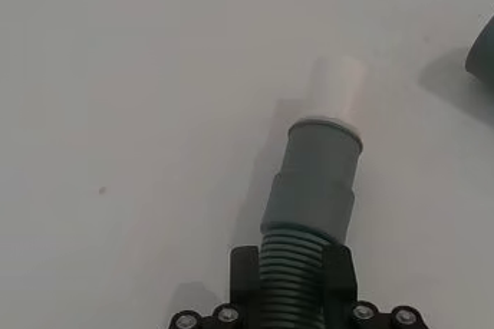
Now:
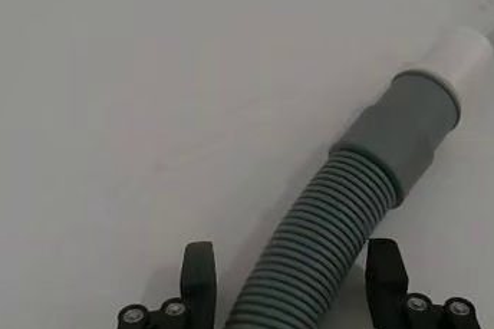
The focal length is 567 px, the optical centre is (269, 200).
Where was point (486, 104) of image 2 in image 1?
[411, 138]
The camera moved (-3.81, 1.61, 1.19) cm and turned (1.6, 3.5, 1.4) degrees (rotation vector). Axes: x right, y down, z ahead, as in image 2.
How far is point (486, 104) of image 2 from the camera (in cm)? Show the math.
Same point in image 1: (411, 138)
Lens distortion: small
Without the rotation = (411, 138) rotated by (-1.6, -3.5, -1.4) degrees = (373, 152)
Shift in x = 373 - 486 = -113 px
Pixels from centre = 373 - 269 = 104 px
Depth = (focal length · move right - pixels from centre · move ahead) / shift = (567 · (-3.81) - 104 · 1.19) / (-113) = (-2160.27 - 123.76) / (-113) = -2284.03 / (-113) = 20.2 cm
